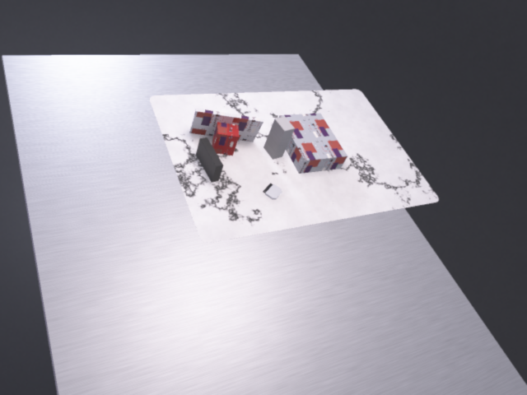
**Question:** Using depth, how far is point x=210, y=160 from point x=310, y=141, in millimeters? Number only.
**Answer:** 258

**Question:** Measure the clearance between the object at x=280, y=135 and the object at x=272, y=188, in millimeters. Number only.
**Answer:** 78

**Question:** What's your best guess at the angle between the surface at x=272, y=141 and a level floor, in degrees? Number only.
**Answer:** 90

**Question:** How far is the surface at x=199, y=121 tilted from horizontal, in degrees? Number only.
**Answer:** 75

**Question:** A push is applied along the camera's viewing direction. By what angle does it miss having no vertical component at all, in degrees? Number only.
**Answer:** 47

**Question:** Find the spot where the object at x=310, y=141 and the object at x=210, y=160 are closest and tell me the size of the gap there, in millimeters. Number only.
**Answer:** 196

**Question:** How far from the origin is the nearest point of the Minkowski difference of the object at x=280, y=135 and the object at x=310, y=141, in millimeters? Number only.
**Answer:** 18

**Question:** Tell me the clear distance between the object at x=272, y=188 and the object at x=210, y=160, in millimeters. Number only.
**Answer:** 97

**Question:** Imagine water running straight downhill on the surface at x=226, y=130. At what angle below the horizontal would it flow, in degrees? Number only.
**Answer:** 1

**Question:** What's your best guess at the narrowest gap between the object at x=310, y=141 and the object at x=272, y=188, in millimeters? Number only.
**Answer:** 76

